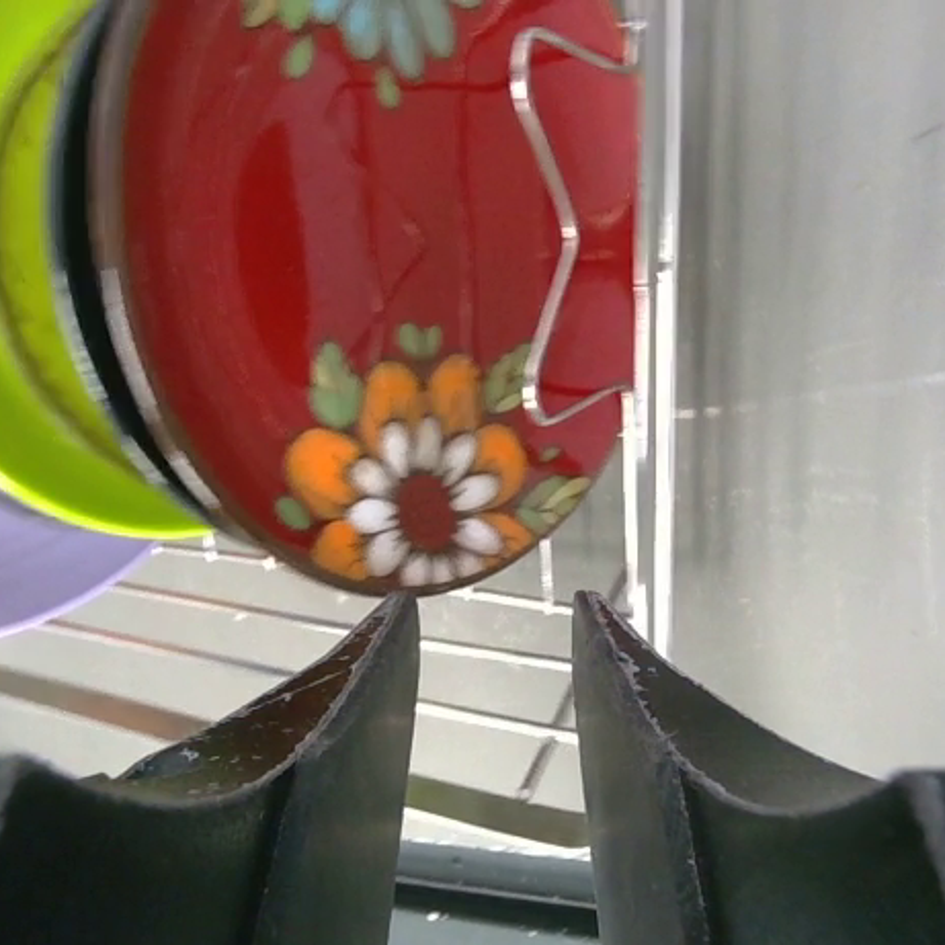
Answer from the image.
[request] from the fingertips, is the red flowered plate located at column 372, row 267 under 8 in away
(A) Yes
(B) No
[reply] A
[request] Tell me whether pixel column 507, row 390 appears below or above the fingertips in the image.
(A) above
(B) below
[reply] A
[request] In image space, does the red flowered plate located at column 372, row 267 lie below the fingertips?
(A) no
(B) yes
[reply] A
